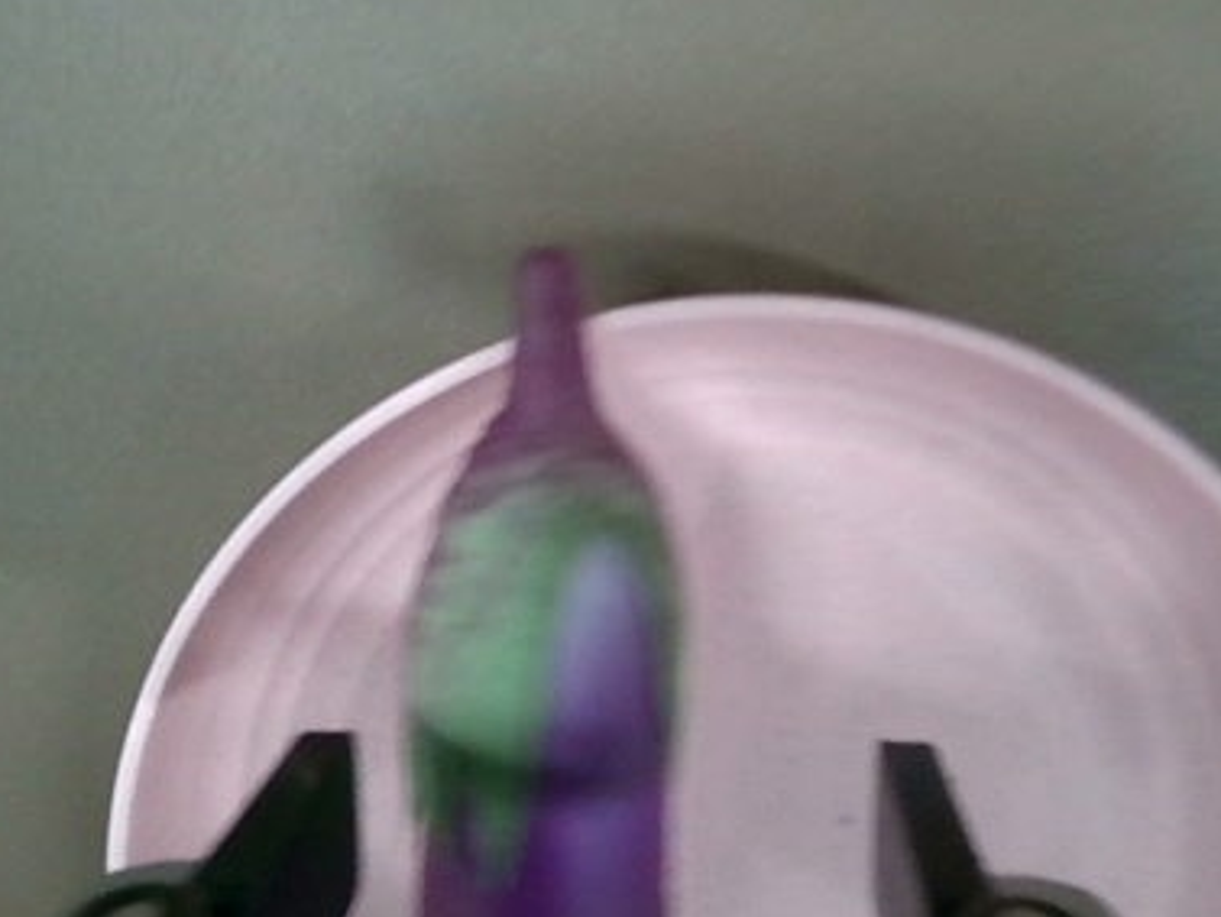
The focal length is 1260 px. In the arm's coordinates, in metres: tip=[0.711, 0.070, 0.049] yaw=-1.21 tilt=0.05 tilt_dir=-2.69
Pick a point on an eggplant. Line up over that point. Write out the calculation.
Eggplant: at (555, 743)
Where the gripper would land: (614, 841)
Gap right in the picture ≈ -0.007 m
Gap up in the picture ≈ 0.019 m
Picture right, in the arm's axes = (cos(yaw), sin(yaw)) = (cos(-1.21), sin(-1.21)) = (0.353, -0.936)
Picture up, in the arm's axes = (-sin(yaw), cos(yaw)) = (0.936, 0.353)
Move = gap right × picture right + gap up × picture up = -0.007 × (0.353, -0.936) + 0.019 × (0.936, 0.353) = (0.015, 0.013) m
Target = tip + move = (0.711, 0.070) + (0.015, 0.013) = (0.726, 0.083) m
Distance to move = √(0.015² + 0.013²) = 0.01985 m
Lined up before moving (within 0.02 m)? 0.01985 < 0.02, so yes
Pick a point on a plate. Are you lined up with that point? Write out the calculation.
Plate: at (1041, 581)
Where the gripper would land: (614, 841)
Gap right in the picture ≈ 0.067 m
Gap up in the picture ≈ 0.021 m
Picture right, in the arm's axes = (cos(yaw), sin(yaw)) = (cos(-1.21), sin(-1.21)) = (0.353, -0.936)
Picture up, in the arm's axes = (-sin(yaw), cos(yaw)) = (0.936, 0.353)
Move = gap right × picture right + gap up × picture up = 0.067 × (0.353, -0.936) + 0.021 × (0.936, 0.353) = (0.043, -0.055) m
Target = tip + move = (0.711, 0.070) + (0.043, -0.055) = (0.754, 0.015) m
Distance to move = √(0.043² + (-0.055)²) = 0.070 m
Lined up (within 0.02 m)? 0.070 ≥ 0.02, so no
